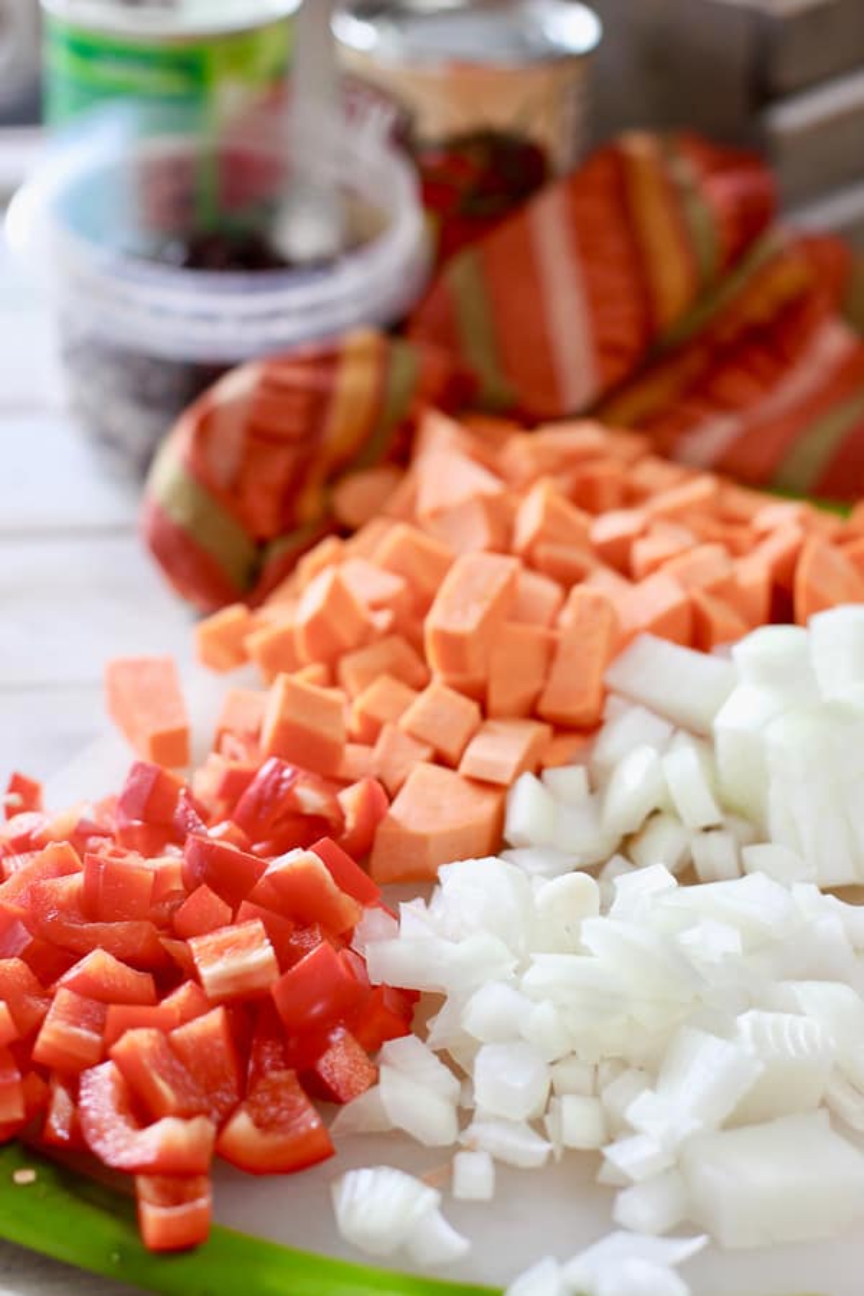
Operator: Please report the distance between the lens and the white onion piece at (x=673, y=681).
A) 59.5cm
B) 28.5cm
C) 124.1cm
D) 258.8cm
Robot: A
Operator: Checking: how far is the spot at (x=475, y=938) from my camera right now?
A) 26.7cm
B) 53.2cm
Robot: B
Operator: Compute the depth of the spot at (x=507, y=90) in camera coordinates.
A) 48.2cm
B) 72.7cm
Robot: B
